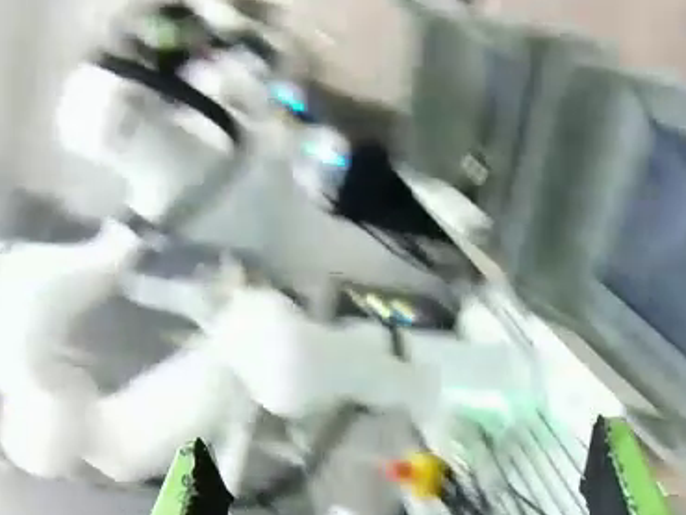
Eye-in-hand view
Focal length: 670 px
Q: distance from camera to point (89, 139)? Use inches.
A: 31.3
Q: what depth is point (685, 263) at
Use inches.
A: 19.7
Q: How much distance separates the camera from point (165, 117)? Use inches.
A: 32.2
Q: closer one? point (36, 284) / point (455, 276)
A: point (36, 284)
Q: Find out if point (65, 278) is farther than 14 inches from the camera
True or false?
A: True.
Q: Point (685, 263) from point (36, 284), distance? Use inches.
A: 29.3
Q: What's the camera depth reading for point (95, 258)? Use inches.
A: 33.6
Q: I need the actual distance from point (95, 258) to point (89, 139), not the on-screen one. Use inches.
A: 6.2
